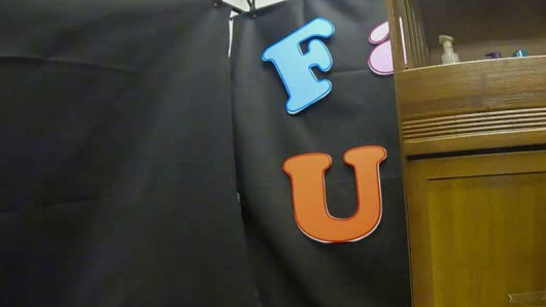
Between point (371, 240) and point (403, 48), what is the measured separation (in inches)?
23.12

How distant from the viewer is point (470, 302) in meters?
0.372

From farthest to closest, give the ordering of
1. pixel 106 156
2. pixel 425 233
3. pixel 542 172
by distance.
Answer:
pixel 106 156, pixel 425 233, pixel 542 172

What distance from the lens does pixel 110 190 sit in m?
0.770

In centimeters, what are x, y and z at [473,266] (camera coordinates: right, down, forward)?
(27.7, 18.1, 37.6)

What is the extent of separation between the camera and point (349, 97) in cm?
93.2

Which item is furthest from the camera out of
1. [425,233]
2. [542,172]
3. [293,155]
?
[293,155]

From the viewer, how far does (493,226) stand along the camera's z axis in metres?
0.364

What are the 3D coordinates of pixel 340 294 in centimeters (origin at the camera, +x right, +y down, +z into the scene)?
(17.8, 46.5, 86.7)

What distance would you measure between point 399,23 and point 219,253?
0.770 m

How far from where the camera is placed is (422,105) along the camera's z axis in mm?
439

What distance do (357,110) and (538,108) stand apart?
23.25 inches

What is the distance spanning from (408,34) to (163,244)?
78.4 centimetres

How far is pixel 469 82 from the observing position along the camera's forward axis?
403mm

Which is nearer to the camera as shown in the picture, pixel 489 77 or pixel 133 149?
pixel 489 77

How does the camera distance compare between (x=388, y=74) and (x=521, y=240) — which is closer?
(x=521, y=240)

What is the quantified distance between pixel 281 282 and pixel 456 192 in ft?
2.392

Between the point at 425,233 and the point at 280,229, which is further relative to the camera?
the point at 280,229

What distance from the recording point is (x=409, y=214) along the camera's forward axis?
0.436 meters

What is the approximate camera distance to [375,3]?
939 millimetres

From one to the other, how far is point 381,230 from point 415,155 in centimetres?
46.9

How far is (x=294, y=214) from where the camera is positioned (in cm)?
95.6

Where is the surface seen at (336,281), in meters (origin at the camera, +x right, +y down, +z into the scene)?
(0.169, 0.421, 0.876)
